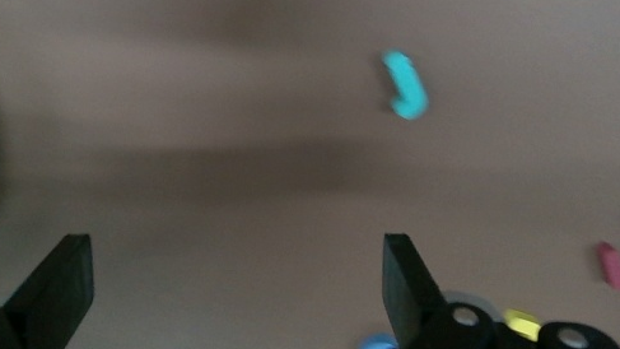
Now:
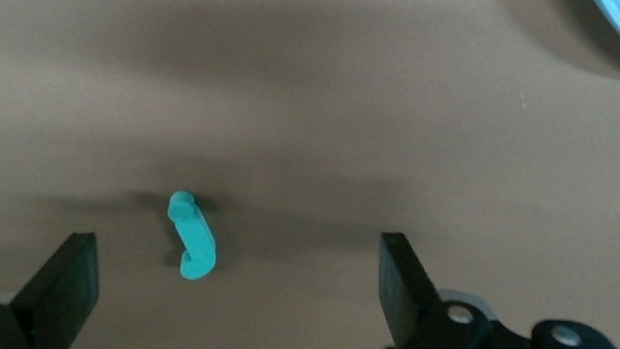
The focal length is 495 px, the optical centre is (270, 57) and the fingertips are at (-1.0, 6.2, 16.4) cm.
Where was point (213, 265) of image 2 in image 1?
[420, 103]
